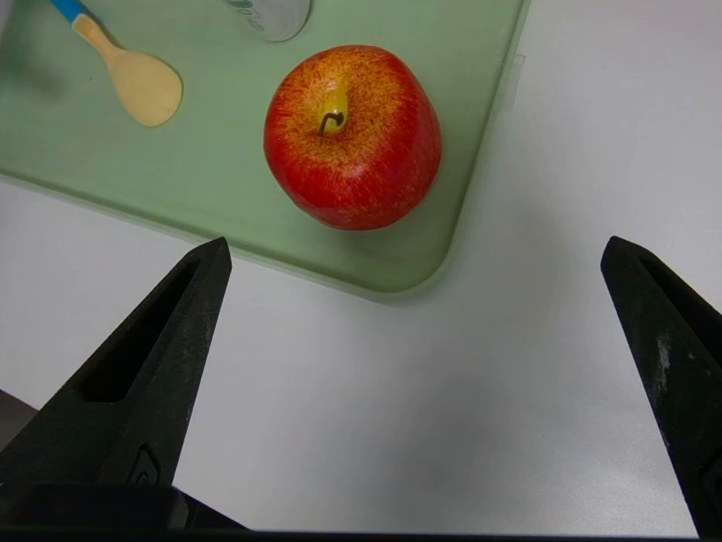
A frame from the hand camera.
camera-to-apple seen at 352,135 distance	0.19 m
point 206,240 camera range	0.29 m
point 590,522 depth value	0.21 m
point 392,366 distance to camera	0.25 m
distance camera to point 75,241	0.34 m
